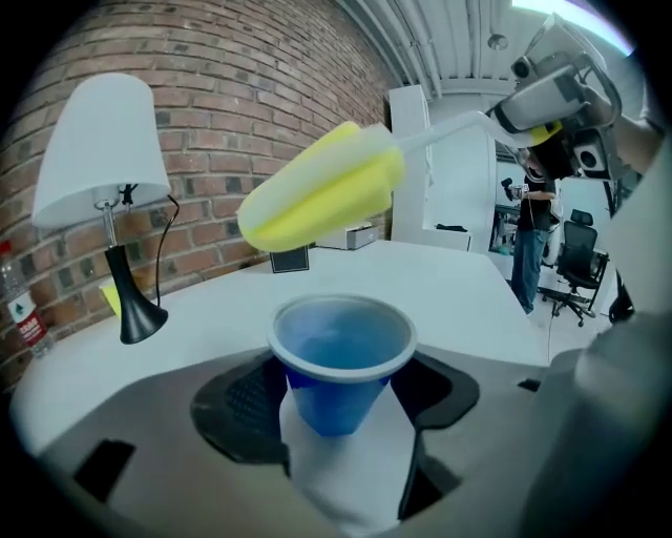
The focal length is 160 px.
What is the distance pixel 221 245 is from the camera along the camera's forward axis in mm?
357

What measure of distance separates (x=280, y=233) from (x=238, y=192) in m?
0.426

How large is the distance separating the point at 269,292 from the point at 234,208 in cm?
26.6

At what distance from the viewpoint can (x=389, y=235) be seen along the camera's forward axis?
1390 mm

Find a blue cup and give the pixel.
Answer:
[340,356]

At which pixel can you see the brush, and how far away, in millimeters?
[322, 189], 61 millimeters

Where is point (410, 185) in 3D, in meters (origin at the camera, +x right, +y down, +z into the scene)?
(0.537, -0.598, 1.046)

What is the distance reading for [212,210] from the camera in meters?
0.322

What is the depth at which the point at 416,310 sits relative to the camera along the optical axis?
213 millimetres

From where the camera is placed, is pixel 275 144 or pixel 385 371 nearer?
pixel 385 371

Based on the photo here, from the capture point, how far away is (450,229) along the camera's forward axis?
1162 mm

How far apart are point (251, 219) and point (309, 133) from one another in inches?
25.71

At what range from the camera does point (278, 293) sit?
0.274m

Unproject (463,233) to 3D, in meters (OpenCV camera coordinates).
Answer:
(0.884, -0.226, 0.934)

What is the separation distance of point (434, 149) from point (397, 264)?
2.269m

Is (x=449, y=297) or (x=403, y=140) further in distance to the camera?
(x=449, y=297)

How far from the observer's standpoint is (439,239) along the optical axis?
1043 mm

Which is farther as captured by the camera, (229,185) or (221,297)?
(229,185)

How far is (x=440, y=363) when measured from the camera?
2.65 inches
